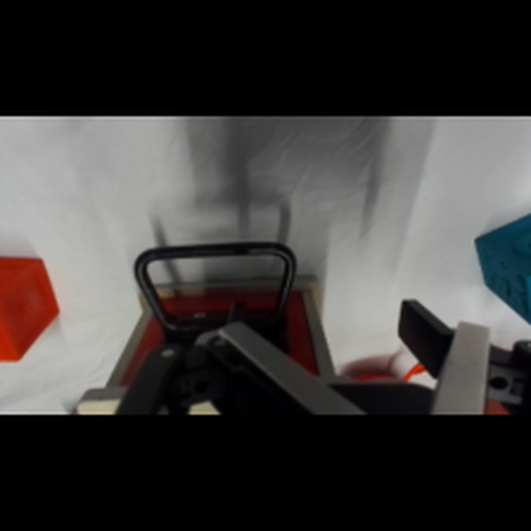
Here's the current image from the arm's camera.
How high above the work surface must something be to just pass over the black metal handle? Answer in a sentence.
It reaches 5.7 cm.
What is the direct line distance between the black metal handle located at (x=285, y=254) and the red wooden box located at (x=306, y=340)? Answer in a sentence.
It comes to 6.1 cm.
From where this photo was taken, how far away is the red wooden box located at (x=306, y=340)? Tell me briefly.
Maybe 19.5 cm.
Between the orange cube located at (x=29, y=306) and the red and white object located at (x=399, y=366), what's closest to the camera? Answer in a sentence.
The orange cube is in front.
